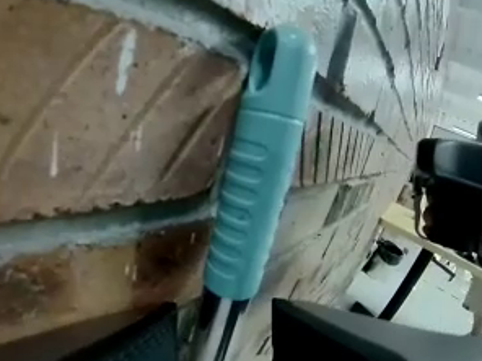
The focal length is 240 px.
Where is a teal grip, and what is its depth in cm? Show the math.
Pixel: (267, 129)
Endpoints: (229, 155), (292, 170)
Apparent size = sqrt((292 - 229)^2 + (170 - 155)^2) = 65 px
Physical size: about 2.1 cm
Distance = focal length * physical size / apparent size = 240 * 2.1 / 65 = 7.8 cm
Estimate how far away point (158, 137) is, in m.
0.07
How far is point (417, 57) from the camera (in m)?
0.33
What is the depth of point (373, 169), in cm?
34.3
